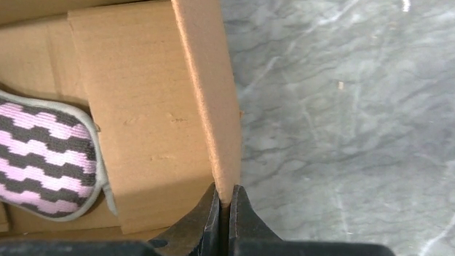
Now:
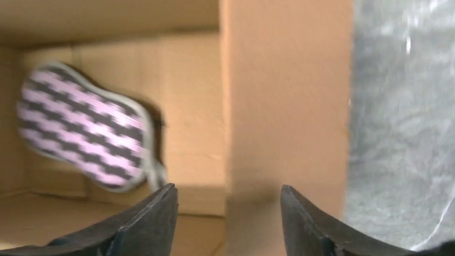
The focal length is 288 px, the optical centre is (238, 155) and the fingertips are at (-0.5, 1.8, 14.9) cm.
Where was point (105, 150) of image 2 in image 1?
[46, 173]
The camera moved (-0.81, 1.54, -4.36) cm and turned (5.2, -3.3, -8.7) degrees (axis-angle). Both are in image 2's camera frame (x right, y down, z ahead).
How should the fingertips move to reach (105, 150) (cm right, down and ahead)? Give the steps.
Match in image 1: (46, 173)
Lens distortion: small
Corrected for the turn = (46, 173) rotated by (-5.2, 3.3, 8.7) degrees = (66, 171)
Shift in x = 66 - 105 = -39 px
Pixels from centre = 66 - 238 = -172 px
Depth = (focal length × move right - pixels from centre × move ahead) / shift = (288 × (-0.81) - (-172) × (-4.36)) / (-39) = (-233.28 - 749.92) / (-39) = -983.2 / (-39) = 25.2 cm
Right of the camera ≈ -11.8 cm
Down from the camera ≈ -0.4 cm
From the fingertips = (right, down, depth) - fingertips = (-11.8, -0.4, 25.2) - (-0.5, 1.8, 14.9) = (-11.3, -2.2, 10.3) cm
Between the fingers? no
